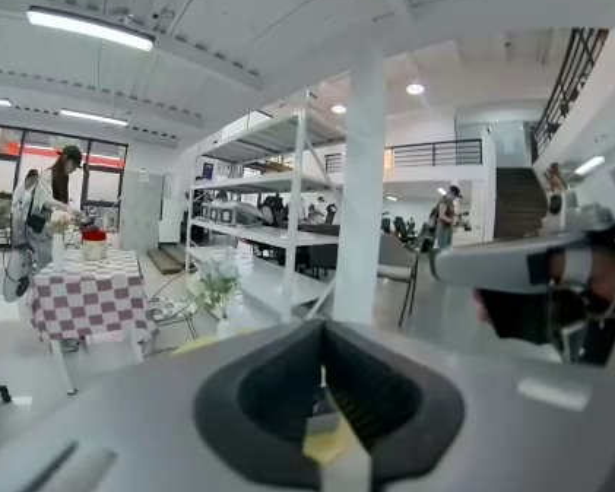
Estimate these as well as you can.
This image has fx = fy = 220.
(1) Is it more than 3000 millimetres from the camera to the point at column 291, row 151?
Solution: Nope.
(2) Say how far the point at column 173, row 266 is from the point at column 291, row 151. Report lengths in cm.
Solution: Approx. 306.7 centimetres.
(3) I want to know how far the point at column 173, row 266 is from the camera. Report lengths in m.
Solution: Approx. 3.702 metres.
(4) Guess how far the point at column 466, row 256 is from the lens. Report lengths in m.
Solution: Approx. 0.120 metres.
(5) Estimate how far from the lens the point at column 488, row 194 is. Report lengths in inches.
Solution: Approx. 91.4 inches.
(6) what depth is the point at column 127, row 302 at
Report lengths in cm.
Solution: Approx. 109.6 centimetres.
